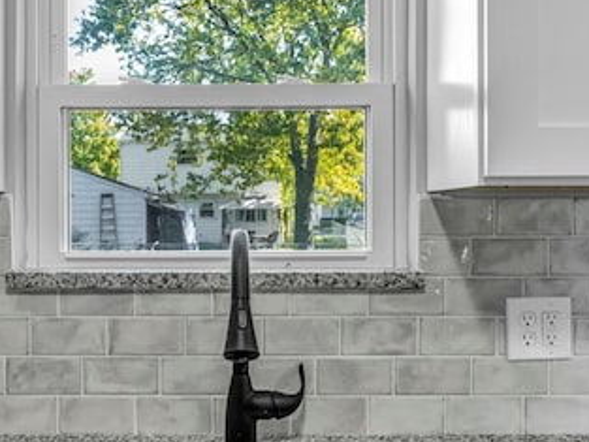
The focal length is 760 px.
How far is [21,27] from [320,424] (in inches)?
38.6

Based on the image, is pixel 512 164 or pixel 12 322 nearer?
pixel 512 164

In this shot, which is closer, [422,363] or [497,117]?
[497,117]

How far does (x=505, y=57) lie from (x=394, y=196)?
0.46 metres

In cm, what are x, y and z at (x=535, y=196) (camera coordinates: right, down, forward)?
(46, -5, 151)

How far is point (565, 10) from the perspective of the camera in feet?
3.93

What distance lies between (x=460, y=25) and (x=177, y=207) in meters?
0.66

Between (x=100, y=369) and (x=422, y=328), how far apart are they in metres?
0.63

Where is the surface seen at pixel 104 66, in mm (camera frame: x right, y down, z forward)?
(-402, -326, 1592)

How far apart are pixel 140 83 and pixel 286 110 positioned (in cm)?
31

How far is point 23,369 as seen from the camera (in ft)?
4.73

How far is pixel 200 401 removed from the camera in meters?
1.46

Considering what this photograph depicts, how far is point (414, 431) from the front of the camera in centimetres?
149

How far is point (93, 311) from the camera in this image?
4.78ft

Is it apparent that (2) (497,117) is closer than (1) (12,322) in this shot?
Yes

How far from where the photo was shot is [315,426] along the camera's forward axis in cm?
147

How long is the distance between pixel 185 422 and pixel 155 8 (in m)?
0.86

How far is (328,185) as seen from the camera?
5.27ft

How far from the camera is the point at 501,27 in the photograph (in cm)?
118

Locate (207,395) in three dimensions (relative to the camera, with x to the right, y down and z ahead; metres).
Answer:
(-0.17, 0.34, 1.46)

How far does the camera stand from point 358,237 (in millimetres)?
1606
